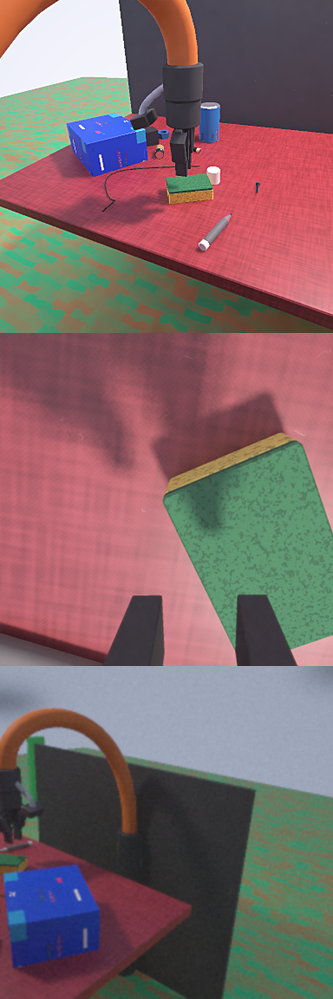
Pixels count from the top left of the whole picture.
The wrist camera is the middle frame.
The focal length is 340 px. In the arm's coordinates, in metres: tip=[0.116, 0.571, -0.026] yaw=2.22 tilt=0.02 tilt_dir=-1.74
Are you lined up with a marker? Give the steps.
Marker: at (26, 653)
Going straight down, the gripper lands at: (201, 560)
Offset right in the image ≈ -0.102 m
Offset up in the image ≈ -0.070 m
Image right, in the arm's axes = (cos(yaw), sin(yaw)) = (cos(2.22), sin(2.22)) = (-0.605, 0.797)
Image up, in the arm's axes = (-sin(yaw), cos(yaw)) = (-0.797, -0.605)
Move = offset right × image right + offset up × image up = -0.102 × (-0.605, 0.797) + (-0.070) × (-0.797, -0.605) = (0.117, -0.039) m
New position = tip + move = (0.116, 0.571) + (0.117, -0.039) = (0.233, 0.532) m
Length of the move = √(0.117² + (-0.039)²) = 0.123 m
Lined up (within 0.02 m)? 0.123 ≥ 0.02, so no
